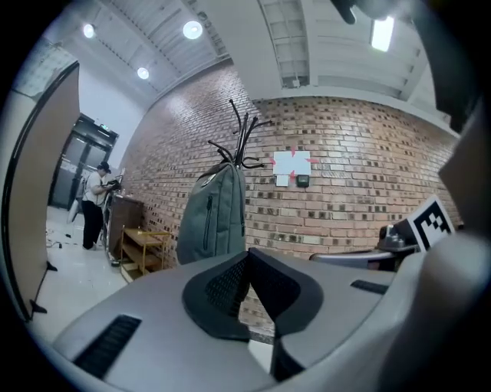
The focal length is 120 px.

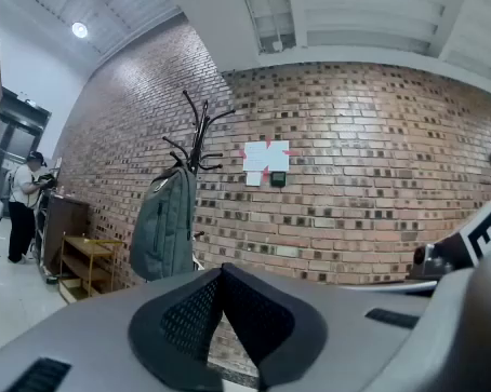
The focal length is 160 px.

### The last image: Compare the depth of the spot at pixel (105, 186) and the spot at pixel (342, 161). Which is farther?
The spot at pixel (105, 186).

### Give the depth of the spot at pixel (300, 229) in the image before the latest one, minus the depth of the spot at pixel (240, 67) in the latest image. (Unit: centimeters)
-51.1 cm.

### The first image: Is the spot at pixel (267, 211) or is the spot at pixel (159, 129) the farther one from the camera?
The spot at pixel (159, 129).

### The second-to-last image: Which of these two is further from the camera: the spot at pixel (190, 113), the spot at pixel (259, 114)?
The spot at pixel (190, 113).

